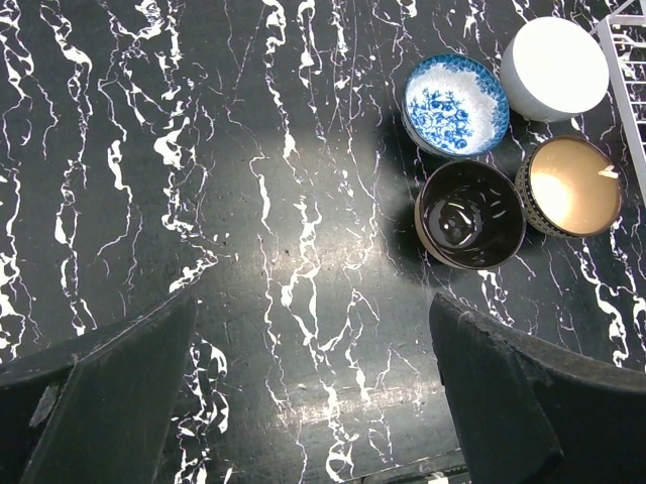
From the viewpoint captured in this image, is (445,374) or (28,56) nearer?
(445,374)

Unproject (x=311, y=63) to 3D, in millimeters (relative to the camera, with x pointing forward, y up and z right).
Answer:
(452, 209, -5)

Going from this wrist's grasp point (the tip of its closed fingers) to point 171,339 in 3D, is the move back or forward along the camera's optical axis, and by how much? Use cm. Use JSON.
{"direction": "back", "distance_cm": 2.8}

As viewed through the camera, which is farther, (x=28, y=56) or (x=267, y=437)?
(x=28, y=56)

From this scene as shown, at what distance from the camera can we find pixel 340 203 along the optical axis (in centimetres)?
42.5

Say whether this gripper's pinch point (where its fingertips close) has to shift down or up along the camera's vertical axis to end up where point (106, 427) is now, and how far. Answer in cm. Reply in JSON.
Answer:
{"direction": "down", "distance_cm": 2.0}

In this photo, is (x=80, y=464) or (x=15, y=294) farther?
(x=15, y=294)

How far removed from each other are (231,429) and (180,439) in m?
0.046

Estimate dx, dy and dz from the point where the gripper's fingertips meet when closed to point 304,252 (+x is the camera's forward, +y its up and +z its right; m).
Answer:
(0.259, 0.011, -0.010)

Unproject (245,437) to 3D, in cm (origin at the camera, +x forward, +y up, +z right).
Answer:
(36.7, -18.0, -6.5)

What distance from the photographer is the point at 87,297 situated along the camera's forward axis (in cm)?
36.6

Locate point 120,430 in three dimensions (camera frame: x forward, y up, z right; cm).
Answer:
(9.0, -4.3, -4.5)

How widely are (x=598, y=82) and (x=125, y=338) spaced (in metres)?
0.534

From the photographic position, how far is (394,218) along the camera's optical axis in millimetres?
432

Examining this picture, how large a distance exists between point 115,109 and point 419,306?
1.236ft

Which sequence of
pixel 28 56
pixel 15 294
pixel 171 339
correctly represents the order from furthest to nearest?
pixel 28 56 > pixel 15 294 > pixel 171 339

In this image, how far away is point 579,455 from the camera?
0.220 ft

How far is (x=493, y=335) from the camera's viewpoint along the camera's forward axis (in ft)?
0.320

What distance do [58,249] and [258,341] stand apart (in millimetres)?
209

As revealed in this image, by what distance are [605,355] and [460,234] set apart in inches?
8.70

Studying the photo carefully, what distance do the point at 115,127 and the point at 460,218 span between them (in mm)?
373

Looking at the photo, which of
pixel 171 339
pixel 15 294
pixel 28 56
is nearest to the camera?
pixel 171 339

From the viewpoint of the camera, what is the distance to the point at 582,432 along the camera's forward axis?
6.5 centimetres

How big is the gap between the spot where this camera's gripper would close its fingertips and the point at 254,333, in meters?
0.252

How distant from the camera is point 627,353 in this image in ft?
1.474

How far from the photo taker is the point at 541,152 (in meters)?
0.421

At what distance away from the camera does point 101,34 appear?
1.367 feet
